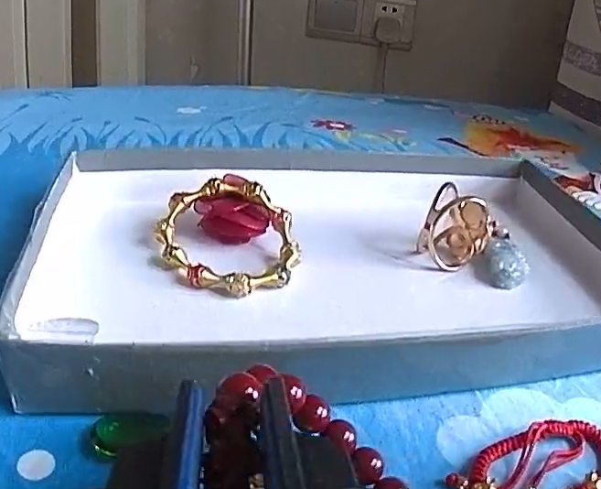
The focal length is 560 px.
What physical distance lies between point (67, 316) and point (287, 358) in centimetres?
9.8

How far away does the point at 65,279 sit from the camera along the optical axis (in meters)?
0.232

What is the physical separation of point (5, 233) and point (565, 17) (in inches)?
36.84

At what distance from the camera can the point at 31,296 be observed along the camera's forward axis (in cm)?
19.7

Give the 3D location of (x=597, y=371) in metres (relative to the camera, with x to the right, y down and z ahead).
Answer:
(0.134, 0.055, 0.223)

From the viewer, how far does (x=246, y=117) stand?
483 mm

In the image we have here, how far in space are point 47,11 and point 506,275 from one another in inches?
32.69

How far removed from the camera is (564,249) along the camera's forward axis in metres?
0.313

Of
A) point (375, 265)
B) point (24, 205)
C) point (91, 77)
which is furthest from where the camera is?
point (91, 77)

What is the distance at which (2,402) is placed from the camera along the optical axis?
0.172m

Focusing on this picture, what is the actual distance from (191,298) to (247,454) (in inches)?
5.44

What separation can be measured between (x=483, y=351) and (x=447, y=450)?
0.123 ft

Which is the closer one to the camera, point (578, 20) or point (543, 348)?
point (543, 348)

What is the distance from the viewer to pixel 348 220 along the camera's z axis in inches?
12.37

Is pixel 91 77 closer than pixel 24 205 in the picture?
No

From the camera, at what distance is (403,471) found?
170 mm

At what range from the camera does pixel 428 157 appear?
0.345 m

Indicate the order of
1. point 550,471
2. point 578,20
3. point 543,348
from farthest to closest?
point 578,20 → point 543,348 → point 550,471

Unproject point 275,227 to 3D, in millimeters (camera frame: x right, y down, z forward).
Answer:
(-12, -8, 272)

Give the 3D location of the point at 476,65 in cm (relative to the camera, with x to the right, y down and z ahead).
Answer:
(30.3, -30.1, 89.6)

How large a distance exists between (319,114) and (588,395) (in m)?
0.373

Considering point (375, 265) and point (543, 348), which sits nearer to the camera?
point (543, 348)

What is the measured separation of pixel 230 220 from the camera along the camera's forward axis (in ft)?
0.877
